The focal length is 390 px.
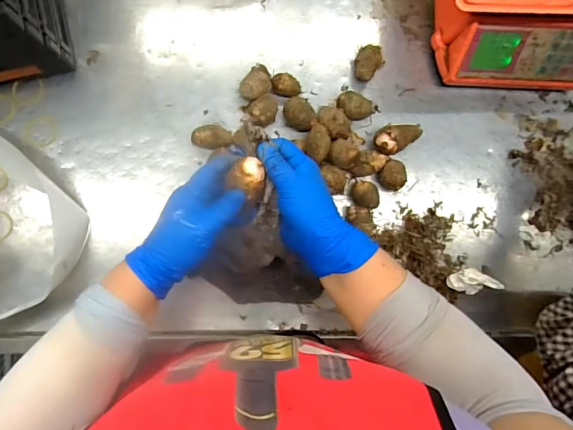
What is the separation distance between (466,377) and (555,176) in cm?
40.3

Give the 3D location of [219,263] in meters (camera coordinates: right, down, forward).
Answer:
(-0.077, 0.054, 0.438)

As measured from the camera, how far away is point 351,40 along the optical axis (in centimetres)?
57.8

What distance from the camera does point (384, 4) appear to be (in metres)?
0.58

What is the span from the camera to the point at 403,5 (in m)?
0.59

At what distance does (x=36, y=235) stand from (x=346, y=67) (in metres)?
0.51

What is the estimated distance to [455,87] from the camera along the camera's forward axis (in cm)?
58.5

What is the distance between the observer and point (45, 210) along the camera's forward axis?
0.51 metres

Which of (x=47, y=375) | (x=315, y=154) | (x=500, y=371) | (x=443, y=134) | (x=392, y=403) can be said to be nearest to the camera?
(x=392, y=403)

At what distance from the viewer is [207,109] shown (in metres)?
0.55

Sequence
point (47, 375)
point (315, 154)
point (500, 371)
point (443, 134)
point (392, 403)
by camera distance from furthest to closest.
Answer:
point (443, 134), point (315, 154), point (500, 371), point (47, 375), point (392, 403)

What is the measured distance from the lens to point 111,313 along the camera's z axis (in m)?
0.33

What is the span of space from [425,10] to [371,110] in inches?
7.24

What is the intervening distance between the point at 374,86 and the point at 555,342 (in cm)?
39.0

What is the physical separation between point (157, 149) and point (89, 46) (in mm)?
186

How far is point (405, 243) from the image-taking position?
55.7 cm

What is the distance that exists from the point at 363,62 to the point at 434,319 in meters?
0.36

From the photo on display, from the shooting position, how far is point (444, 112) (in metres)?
0.59

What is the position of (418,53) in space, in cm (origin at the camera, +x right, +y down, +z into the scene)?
(19.6, -24.4, 58.5)

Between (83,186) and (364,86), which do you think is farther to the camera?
(364,86)

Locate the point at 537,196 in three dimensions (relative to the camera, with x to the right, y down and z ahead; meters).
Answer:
(0.366, -0.030, 0.598)

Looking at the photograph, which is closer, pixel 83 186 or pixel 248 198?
pixel 248 198

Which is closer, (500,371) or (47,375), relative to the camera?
(47,375)
